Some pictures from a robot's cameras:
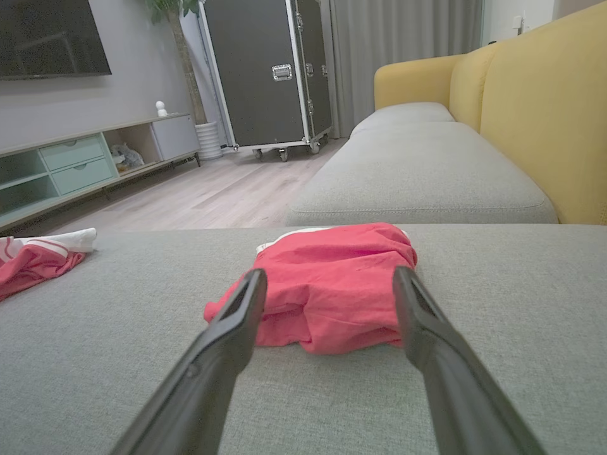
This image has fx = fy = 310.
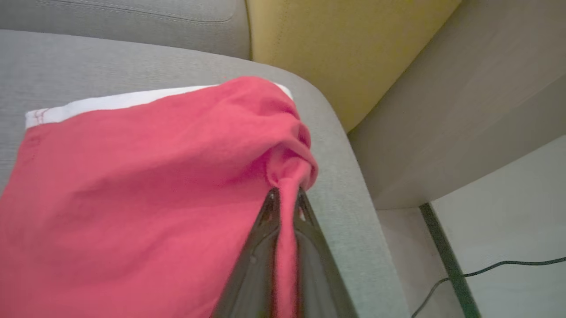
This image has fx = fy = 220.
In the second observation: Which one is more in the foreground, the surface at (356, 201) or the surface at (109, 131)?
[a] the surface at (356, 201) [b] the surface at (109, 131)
[b]

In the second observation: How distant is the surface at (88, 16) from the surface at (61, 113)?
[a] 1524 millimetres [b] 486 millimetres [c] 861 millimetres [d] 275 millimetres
[d]

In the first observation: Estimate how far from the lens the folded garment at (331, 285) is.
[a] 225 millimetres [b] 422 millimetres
[a]

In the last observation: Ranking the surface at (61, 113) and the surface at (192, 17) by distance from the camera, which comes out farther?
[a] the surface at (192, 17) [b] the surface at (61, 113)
[a]

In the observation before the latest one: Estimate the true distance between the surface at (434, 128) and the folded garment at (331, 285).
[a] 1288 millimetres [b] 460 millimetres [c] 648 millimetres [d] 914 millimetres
[a]

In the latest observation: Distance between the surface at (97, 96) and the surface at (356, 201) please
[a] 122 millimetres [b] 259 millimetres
[b]

